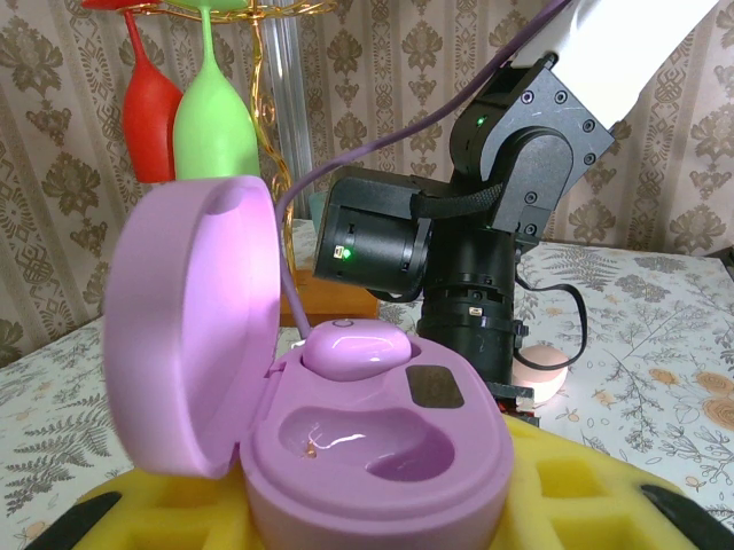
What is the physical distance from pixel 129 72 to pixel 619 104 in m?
0.579

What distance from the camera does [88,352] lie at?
480mm

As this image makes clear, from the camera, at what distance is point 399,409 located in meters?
0.067

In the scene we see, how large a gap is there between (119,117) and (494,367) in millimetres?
559

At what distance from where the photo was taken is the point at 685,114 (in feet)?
1.974

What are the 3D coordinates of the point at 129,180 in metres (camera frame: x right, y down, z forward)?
(-0.319, -0.125, 0.584)

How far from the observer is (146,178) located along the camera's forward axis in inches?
18.41

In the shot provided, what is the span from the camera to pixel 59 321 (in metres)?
0.524

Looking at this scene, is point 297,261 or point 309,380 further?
point 297,261

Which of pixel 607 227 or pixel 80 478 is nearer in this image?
pixel 80 478

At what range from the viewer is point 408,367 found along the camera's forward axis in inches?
3.18

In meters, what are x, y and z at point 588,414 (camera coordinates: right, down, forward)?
(0.173, 0.110, 0.353)

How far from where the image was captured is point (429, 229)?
0.265 m

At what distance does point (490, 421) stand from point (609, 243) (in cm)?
74.4

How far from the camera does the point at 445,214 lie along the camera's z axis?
0.244 metres

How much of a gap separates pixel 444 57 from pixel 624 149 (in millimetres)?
307

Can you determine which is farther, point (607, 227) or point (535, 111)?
point (607, 227)

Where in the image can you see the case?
(379, 470)
